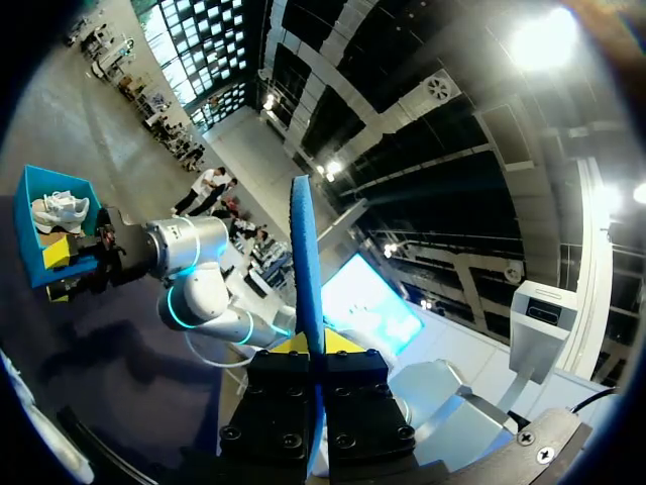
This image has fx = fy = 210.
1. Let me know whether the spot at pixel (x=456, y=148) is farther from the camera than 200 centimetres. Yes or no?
yes
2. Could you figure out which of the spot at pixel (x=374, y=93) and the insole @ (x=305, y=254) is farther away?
the spot at pixel (x=374, y=93)
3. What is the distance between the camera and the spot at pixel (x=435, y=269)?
around 575 centimetres
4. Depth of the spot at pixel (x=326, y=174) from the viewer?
around 707 centimetres
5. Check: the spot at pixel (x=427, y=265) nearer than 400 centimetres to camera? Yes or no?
no
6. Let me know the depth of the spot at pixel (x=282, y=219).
around 742 centimetres
